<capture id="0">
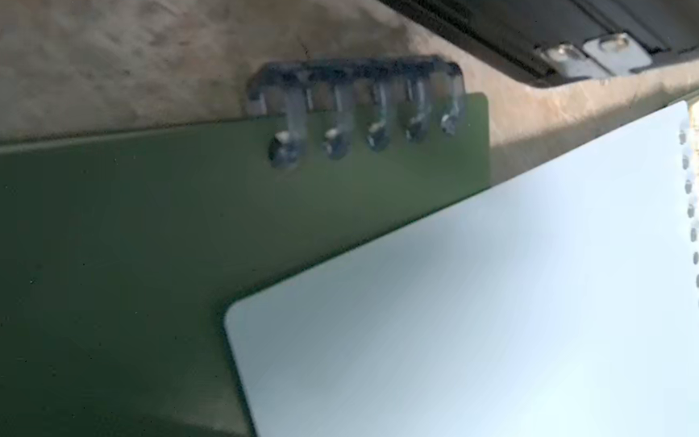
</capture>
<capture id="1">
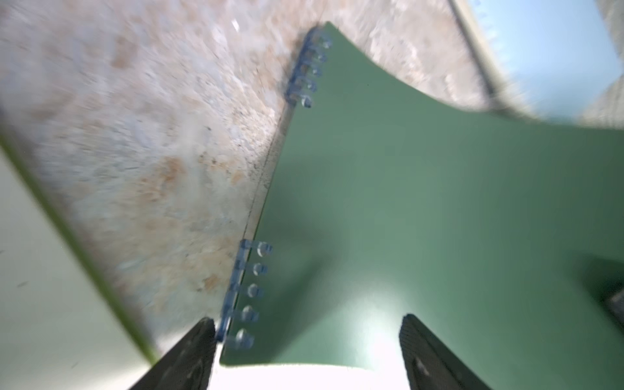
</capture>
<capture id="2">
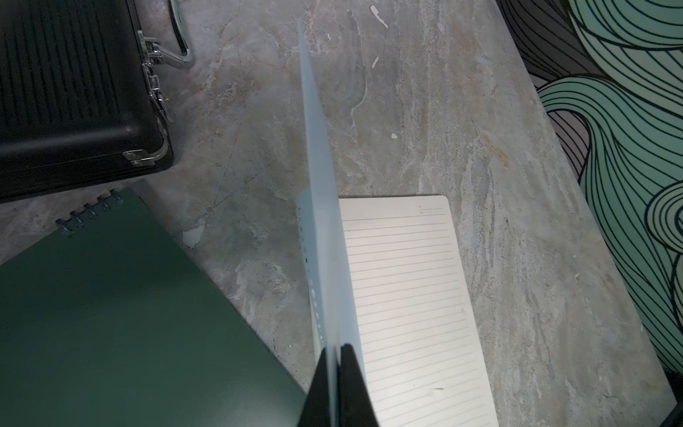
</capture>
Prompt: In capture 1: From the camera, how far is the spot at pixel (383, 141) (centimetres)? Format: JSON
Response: {"answer_cm": 15.4}

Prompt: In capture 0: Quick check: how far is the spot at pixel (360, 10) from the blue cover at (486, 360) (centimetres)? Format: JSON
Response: {"answer_cm": 8.2}

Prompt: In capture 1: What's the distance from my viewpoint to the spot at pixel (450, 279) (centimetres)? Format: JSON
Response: {"answer_cm": 16.2}

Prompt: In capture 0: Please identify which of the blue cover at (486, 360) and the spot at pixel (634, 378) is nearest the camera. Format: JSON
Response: {"answer": "blue cover at (486, 360)"}

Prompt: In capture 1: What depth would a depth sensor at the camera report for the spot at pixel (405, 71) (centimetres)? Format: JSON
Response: {"answer_cm": 16.4}

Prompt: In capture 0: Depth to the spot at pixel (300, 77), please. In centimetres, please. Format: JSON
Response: {"answer_cm": 9.9}

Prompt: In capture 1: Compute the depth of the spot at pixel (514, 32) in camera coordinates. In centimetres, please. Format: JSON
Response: {"answer_cm": 19.5}

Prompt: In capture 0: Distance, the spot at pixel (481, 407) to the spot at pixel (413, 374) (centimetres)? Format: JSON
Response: {"answer_cm": 2.4}

